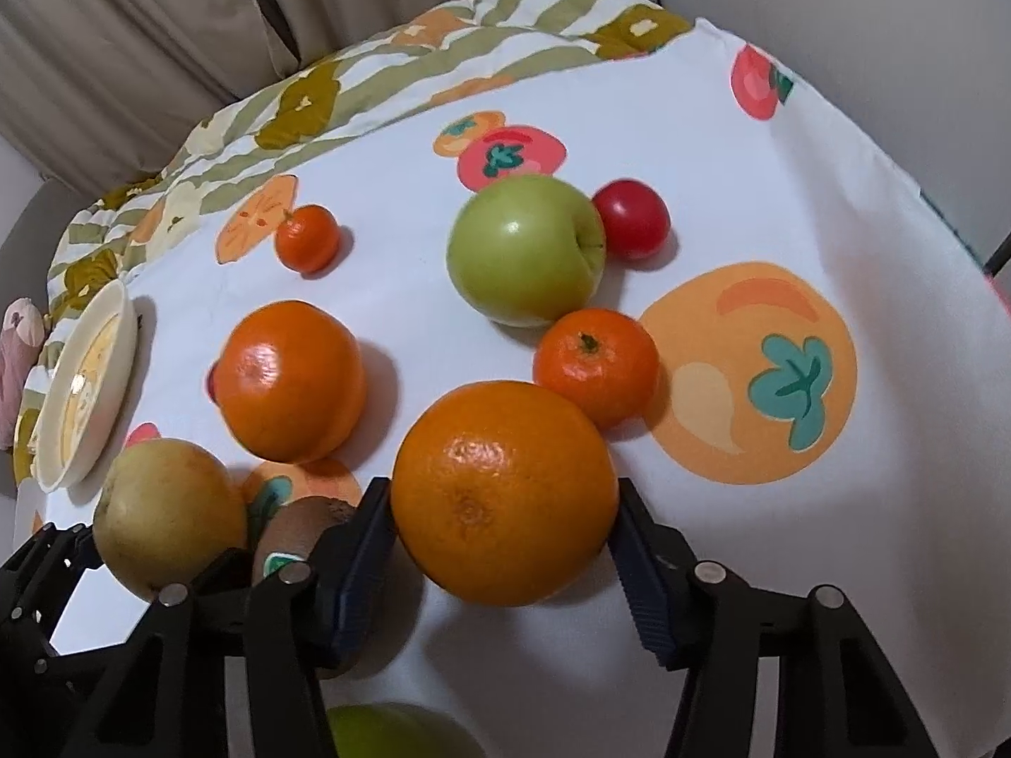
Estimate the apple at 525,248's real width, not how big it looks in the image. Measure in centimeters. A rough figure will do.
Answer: 5 centimeters
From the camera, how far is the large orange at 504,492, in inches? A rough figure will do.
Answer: 4 inches
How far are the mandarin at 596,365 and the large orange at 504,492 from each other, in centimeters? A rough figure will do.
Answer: 5 centimeters
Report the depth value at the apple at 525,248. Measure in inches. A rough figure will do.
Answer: 5 inches
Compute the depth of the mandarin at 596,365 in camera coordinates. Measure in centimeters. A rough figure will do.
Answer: 12 centimeters
